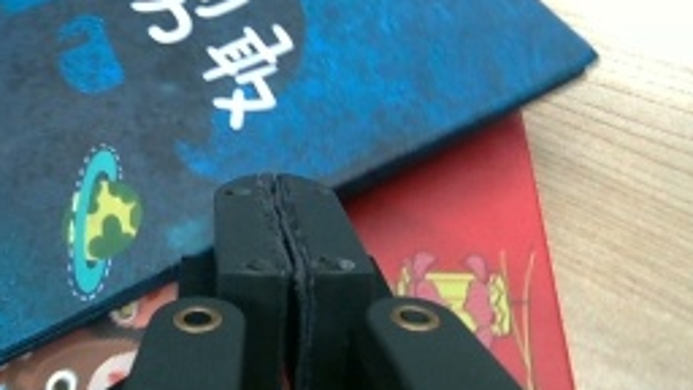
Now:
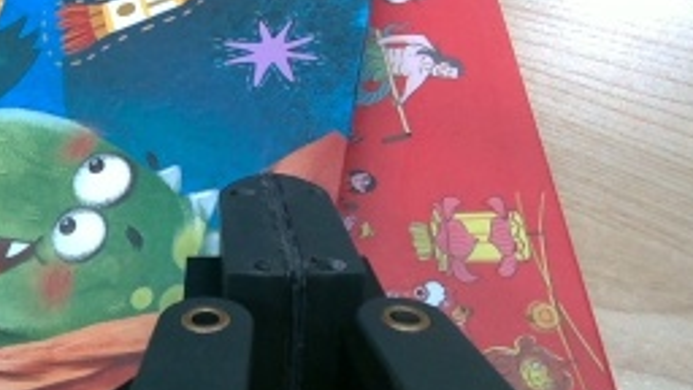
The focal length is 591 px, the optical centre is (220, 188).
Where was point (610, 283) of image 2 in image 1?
[609, 363]
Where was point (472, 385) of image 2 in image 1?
on the gripper
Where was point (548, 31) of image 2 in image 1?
hidden
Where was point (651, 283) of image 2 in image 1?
[657, 364]
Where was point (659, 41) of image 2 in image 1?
out of view
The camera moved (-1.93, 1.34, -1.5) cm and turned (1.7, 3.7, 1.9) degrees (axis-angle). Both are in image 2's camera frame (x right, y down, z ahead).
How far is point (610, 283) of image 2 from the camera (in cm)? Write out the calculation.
Match in image 1: (609, 363)
Lens distortion: small
Without the rotation = (609, 363) rotated by (-1.7, -3.7, -1.9) degrees = (565, 363)
Shift in y = 363 − 283 = 80 px
Pixels from centre = 363 − 188 = 175 px
Depth = (focal length × move down − pixels from centre × move ahead) / shift = (591 × 1.34 − 175 × (-1.5)) / 80 = (791.94 − (-262.5)) / 80 = 1054.44 / 80 = 13.2 cm
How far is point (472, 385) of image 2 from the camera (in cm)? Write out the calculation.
Match in image 1: it moves with the camera, so can't triangulate
Depth by eye ≈ 5.8 cm
